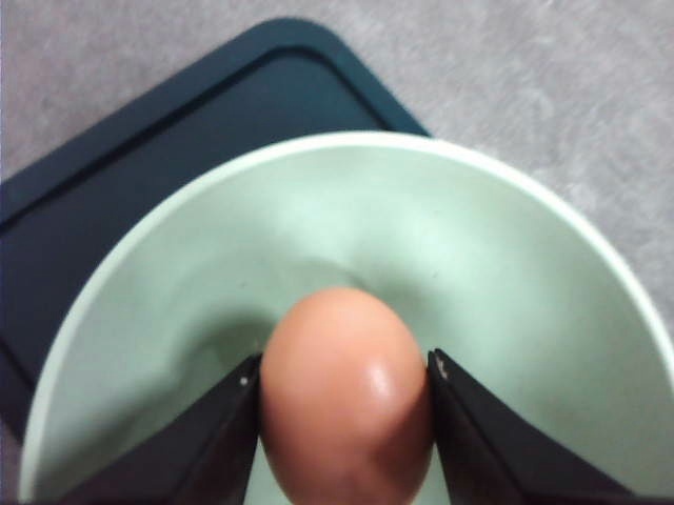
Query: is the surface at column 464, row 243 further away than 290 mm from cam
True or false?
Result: False.
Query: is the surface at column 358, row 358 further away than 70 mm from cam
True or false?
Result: True.
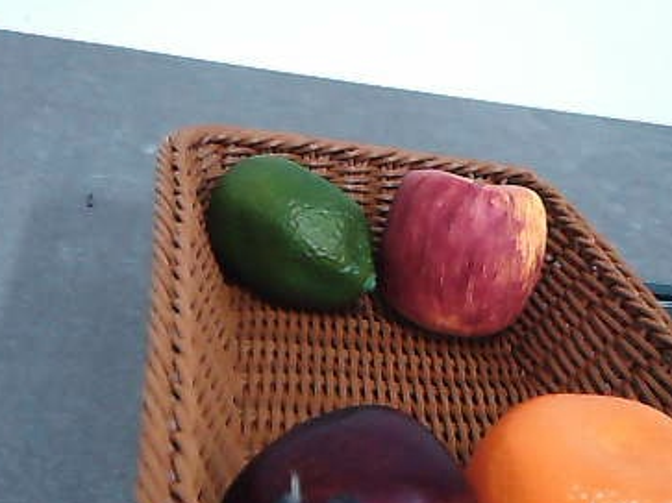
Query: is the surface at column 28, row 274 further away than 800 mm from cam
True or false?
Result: False.
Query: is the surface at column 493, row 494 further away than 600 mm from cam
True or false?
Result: False.
